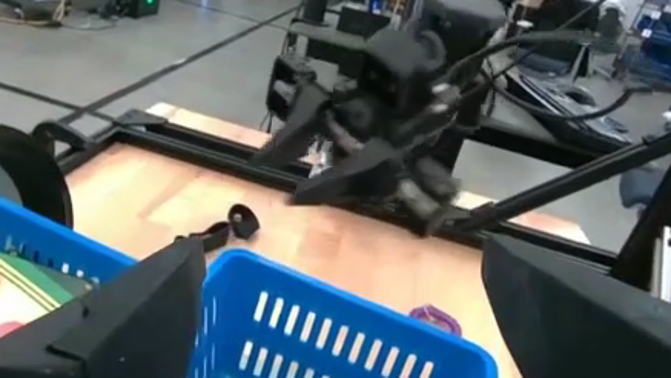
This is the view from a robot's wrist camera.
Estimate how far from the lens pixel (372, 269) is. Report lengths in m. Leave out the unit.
0.581

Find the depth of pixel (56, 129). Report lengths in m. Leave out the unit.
0.604

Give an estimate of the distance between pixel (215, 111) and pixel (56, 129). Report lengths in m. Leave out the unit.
2.485

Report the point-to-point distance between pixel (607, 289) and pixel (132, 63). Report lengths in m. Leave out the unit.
3.741

